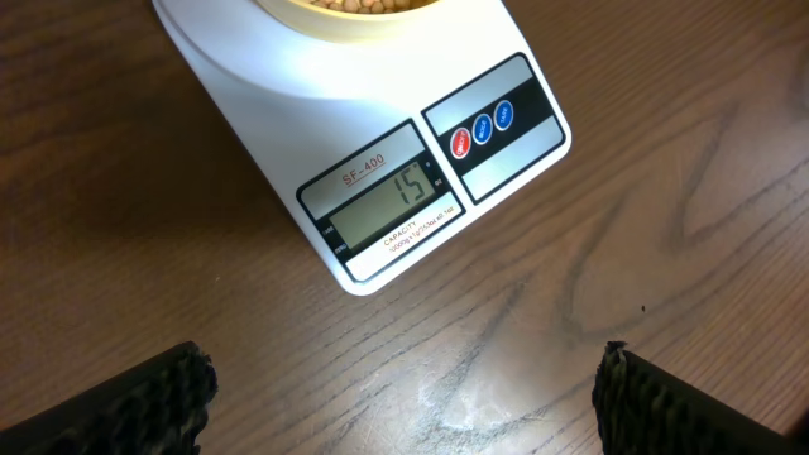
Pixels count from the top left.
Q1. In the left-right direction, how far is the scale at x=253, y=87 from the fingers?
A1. 6.6 cm left

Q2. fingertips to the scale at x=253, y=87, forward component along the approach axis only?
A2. About 11.4 cm

